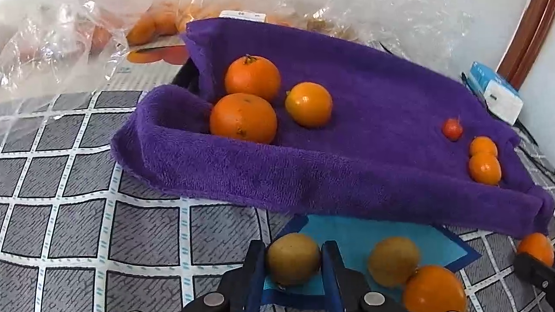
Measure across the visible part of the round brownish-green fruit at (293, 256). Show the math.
Physical size ≈ 2.3 cm
Edge pixels: (290, 233), (297, 284)
Apparent size = √((297 − 290)² + (284 − 233)²) = 51 px
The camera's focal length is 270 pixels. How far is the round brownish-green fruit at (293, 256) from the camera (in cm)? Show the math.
Distance from the camera = focal length × physical size / apparent size = 270 × 2.3 / 51 = 12.2 cm
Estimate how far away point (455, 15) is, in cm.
29.1
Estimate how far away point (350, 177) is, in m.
0.13
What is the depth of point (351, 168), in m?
0.13
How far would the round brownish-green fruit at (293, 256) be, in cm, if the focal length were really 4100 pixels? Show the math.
Distance from the camera = focal length × physical size / apparent size = 4100 × 2.3 / 51 = 184.9 cm
